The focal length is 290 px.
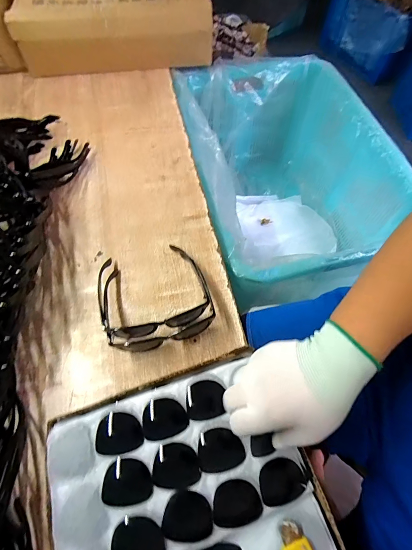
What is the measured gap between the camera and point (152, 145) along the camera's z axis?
0.657 meters

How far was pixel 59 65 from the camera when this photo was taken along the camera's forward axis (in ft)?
2.479

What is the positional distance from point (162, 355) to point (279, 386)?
0.209 m

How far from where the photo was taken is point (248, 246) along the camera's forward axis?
2.841ft

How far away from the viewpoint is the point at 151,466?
32.0 cm

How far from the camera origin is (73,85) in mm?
736

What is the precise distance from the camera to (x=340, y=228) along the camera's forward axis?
89.5 centimetres

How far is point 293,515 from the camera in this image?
1.000ft

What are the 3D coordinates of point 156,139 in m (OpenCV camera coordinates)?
(-0.106, -0.294, 0.664)

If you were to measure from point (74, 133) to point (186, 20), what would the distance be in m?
0.376

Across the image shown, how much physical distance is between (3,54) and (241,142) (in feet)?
2.170

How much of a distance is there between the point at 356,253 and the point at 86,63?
785 millimetres

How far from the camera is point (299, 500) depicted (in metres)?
0.313

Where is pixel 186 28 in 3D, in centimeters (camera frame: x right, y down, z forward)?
(-4.4, -58.3, 72.8)

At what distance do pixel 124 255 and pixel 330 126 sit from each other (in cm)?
72.9

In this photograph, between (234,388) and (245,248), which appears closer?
(234,388)

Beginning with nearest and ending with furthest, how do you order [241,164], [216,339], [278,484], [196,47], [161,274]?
1. [278,484]
2. [216,339]
3. [161,274]
4. [196,47]
5. [241,164]

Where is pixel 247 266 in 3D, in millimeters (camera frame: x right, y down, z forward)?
(78, -14, 535)

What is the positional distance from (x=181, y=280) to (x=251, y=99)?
0.685 metres

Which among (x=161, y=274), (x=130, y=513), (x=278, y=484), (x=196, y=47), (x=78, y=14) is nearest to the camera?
(x=130, y=513)

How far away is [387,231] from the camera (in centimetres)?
73.6

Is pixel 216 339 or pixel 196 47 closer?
pixel 216 339

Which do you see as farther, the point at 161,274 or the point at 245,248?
the point at 245,248
